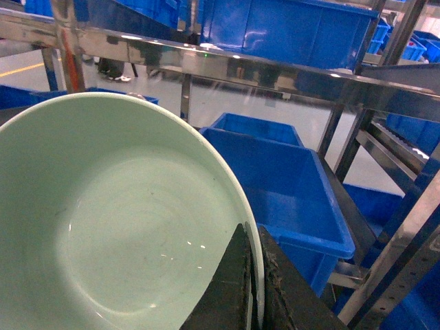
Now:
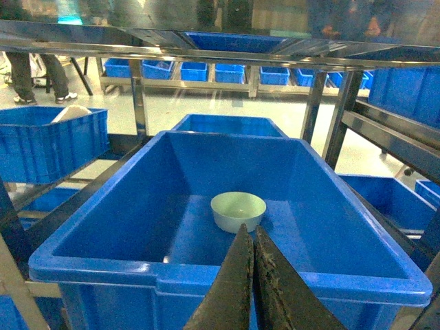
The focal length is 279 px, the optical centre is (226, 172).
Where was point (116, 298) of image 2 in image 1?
hidden
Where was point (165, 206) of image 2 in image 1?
hidden
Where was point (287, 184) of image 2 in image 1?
[296, 184]
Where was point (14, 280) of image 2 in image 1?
hidden
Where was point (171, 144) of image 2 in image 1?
[209, 140]
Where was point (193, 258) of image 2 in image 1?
hidden
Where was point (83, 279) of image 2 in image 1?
hidden
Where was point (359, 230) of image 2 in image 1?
[330, 219]
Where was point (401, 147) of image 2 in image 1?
[394, 169]
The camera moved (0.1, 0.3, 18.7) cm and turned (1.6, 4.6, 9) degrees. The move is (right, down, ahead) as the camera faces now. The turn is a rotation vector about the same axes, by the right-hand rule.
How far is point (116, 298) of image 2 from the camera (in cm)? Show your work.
Same point in image 1: hidden, so can't triangulate
Depth: about 25.1 cm
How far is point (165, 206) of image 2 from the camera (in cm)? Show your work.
Same point in image 1: hidden, so can't triangulate
Depth: about 64.5 cm
